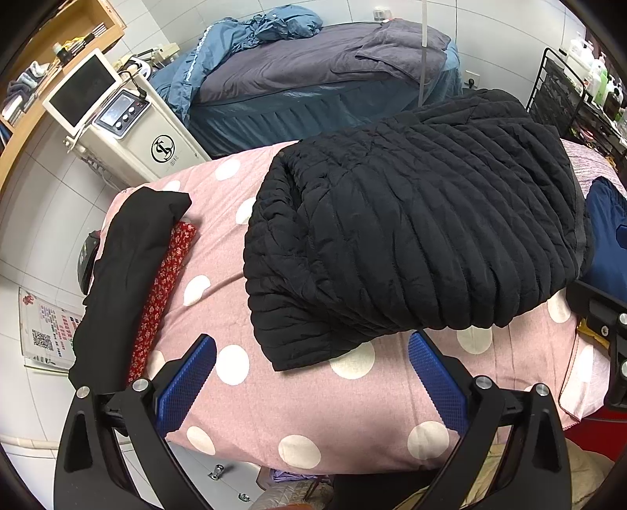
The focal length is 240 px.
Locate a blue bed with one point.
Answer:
(300,112)

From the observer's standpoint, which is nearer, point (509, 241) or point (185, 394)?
point (185, 394)

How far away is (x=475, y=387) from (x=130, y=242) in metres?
0.62

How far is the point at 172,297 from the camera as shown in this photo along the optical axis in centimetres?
47.6

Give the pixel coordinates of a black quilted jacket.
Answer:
(415, 228)

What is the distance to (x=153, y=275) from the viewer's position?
423mm

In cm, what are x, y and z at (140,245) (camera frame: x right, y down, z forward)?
(-37.3, -4.2, 42.7)

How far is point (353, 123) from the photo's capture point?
39.29 inches

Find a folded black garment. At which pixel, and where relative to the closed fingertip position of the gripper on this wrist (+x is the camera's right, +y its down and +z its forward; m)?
(129, 267), offset (-0.391, -0.029, 0.279)

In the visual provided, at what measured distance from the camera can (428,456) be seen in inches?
10.23

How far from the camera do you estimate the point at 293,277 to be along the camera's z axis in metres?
0.28

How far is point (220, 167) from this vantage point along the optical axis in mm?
614

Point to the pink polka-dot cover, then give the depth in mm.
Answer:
(306,408), 341 mm

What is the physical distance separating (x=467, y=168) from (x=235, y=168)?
56.2cm

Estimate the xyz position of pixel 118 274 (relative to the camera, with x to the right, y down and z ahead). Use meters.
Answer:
(-0.434, 0.023, 0.412)

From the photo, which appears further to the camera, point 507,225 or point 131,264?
point 131,264

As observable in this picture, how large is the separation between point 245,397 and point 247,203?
40.8cm

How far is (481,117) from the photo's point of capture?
0.763 feet

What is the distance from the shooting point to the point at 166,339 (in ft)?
1.43

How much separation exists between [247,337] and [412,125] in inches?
17.30

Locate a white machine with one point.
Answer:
(129, 130)

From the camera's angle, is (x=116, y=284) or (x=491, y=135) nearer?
(x=491, y=135)
